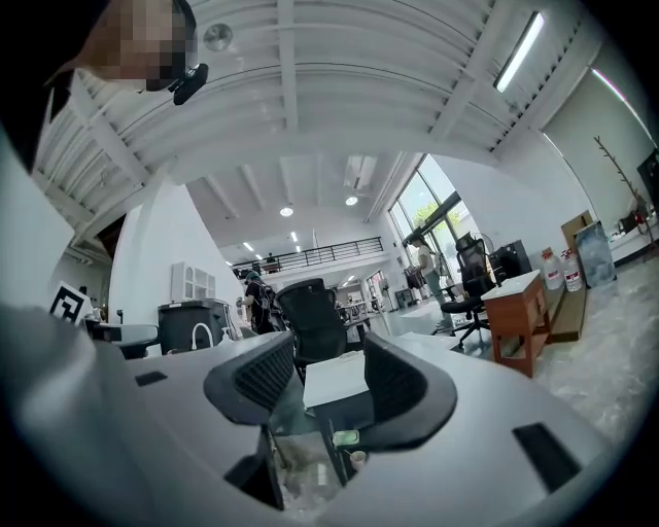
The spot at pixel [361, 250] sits 7.28 m from the camera.
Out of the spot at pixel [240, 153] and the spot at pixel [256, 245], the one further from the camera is the spot at pixel [256, 245].
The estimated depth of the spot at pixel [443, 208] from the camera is 3.90 m.
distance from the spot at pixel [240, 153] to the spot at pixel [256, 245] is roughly 6.57 m
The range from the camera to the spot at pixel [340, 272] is 7.09 m.
